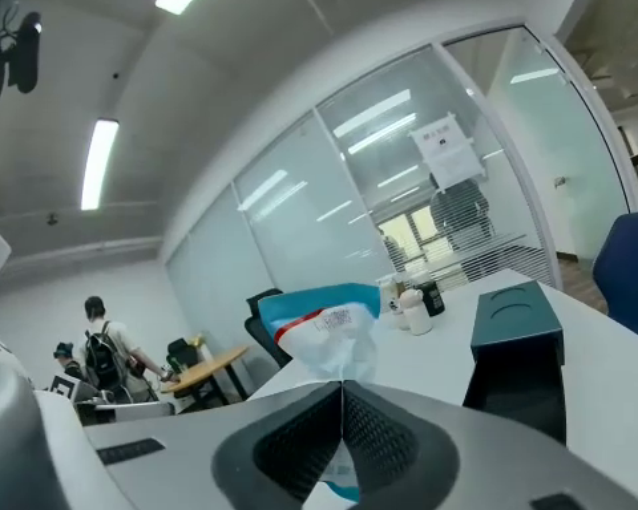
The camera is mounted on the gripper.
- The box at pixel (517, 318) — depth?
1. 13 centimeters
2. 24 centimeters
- 2. 24 centimeters
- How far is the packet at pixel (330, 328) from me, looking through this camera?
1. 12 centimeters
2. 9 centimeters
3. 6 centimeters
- 1. 12 centimeters
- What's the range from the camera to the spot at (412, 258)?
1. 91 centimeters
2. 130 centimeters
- 2. 130 centimeters
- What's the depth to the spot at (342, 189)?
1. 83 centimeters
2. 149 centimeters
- 2. 149 centimeters
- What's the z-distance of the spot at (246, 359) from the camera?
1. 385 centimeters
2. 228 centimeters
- 2. 228 centimeters
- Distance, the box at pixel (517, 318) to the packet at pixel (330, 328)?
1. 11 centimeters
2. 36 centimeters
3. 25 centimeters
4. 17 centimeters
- 2. 36 centimeters
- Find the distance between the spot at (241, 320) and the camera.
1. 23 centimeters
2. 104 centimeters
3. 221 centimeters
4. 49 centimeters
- 3. 221 centimeters
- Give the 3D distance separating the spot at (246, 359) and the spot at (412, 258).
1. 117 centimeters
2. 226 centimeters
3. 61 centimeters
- 2. 226 centimeters
